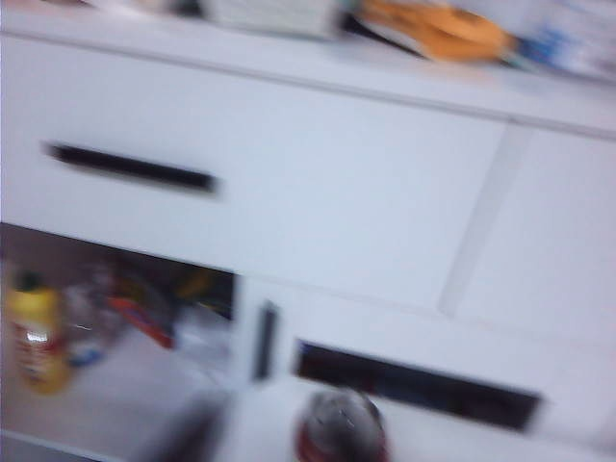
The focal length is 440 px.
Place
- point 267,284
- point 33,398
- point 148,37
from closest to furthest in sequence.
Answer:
point 148,37 < point 267,284 < point 33,398

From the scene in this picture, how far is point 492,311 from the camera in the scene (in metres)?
0.421

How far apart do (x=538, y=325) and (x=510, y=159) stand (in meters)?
0.177

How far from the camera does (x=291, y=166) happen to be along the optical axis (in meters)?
0.373

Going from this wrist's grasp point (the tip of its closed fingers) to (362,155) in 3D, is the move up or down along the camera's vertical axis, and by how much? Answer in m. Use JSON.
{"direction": "up", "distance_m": 0.098}

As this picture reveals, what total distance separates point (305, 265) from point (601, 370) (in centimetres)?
31.5

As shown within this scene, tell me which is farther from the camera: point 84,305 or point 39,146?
point 84,305

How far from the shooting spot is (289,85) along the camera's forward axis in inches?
13.42

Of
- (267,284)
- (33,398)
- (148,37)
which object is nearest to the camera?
(148,37)

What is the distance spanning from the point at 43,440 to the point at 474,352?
26.31 inches

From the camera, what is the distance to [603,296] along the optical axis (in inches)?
15.62

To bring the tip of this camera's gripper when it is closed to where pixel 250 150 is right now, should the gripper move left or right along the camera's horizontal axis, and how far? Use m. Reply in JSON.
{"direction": "left", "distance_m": 0.044}

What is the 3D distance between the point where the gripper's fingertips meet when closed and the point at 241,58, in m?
0.296

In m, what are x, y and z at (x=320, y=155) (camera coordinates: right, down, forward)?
(0.006, -0.062, 0.365)

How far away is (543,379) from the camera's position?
45.6cm

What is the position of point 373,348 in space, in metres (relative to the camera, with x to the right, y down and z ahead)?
(0.063, 0.125, 0.460)

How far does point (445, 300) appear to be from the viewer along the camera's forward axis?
0.421 m

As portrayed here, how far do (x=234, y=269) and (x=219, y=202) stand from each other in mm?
73

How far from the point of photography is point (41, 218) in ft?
1.426

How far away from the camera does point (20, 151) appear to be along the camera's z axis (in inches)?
15.79

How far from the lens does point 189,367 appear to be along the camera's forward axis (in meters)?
0.859

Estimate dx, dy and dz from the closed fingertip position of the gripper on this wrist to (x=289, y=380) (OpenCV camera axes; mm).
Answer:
(-18, 127, 382)

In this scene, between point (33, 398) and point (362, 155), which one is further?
point (33, 398)

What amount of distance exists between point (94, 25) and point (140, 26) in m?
0.033

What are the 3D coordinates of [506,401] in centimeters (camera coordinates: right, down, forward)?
(21.1, 18.8, 48.0)

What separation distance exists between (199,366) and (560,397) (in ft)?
2.081

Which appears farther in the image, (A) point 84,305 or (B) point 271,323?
(A) point 84,305
